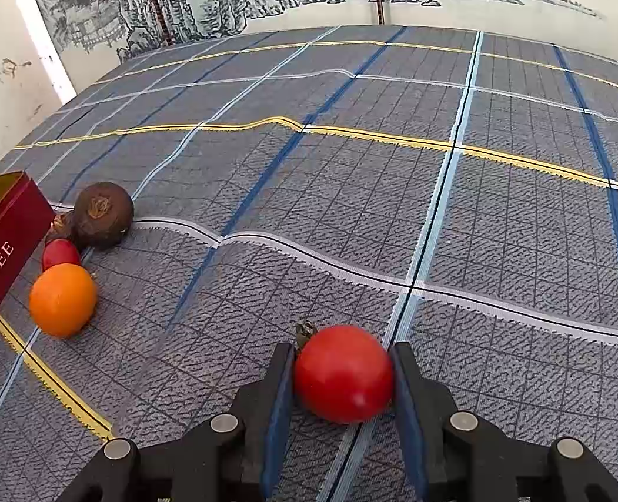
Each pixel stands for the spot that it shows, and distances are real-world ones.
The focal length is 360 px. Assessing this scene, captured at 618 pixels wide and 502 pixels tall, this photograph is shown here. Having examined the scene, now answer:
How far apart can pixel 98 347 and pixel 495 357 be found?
178 millimetres

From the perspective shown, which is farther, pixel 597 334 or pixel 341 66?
pixel 341 66

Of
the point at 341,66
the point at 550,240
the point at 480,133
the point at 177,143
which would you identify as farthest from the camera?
the point at 341,66

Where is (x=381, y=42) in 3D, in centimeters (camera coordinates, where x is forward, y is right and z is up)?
(37.6, 8.1, 25.1)

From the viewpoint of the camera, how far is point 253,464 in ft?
0.217

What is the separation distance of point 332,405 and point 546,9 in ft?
2.043

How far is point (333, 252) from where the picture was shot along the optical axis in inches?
6.53

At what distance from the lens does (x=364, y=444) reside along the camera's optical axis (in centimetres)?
10.7

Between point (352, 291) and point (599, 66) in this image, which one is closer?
point (352, 291)

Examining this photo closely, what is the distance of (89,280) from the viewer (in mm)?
164

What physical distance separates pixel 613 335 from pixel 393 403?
0.325 ft

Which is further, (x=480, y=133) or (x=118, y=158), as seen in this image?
(x=118, y=158)

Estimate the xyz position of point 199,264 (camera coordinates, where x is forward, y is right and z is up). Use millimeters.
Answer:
(177, -55, -7)

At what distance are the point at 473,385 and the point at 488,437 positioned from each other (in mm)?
51

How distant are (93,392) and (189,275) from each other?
0.076 meters

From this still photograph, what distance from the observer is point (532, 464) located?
0.186ft

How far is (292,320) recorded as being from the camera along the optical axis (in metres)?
0.145

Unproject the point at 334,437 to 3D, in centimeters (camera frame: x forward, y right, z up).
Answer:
(11.1, 0.8, -6.2)

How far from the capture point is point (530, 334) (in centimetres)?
11.8

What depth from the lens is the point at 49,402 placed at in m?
0.138

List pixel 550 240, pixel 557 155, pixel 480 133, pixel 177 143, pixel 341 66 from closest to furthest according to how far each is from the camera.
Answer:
1. pixel 550 240
2. pixel 557 155
3. pixel 480 133
4. pixel 177 143
5. pixel 341 66

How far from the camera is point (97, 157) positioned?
311mm

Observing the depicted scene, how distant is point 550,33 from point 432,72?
1.112ft
